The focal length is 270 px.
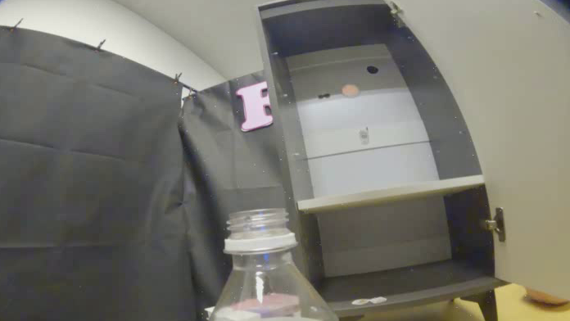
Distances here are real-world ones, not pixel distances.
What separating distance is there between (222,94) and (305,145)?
0.94 m

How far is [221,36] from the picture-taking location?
2624mm

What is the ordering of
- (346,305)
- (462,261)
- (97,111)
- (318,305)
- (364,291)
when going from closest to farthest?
(318,305) → (346,305) → (364,291) → (462,261) → (97,111)

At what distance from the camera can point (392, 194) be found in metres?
0.41

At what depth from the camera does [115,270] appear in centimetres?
74.4

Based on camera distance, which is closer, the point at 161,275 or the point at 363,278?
the point at 363,278

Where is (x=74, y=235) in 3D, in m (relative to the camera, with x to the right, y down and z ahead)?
(-0.746, 0.250, 0.669)

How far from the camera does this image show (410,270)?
22.05 inches

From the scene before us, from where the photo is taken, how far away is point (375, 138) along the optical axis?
2.476ft

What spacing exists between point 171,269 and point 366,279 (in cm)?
81.9

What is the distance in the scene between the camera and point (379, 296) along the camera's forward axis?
408mm

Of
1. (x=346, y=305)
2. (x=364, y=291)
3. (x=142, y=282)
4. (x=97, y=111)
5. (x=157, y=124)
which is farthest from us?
(x=157, y=124)

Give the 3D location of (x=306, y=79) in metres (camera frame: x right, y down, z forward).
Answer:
(0.077, -0.330, 0.885)

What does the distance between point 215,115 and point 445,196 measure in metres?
1.23

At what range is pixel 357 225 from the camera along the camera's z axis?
2.252 feet

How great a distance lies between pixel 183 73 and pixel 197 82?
21.3 centimetres

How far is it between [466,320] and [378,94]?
779 millimetres

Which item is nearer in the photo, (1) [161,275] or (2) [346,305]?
(2) [346,305]

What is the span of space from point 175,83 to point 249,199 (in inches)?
41.95

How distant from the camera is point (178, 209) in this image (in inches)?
44.59

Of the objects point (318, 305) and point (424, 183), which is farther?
point (424, 183)

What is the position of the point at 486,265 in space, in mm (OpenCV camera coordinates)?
(418, 206, 374)

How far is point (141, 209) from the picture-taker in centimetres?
97.6
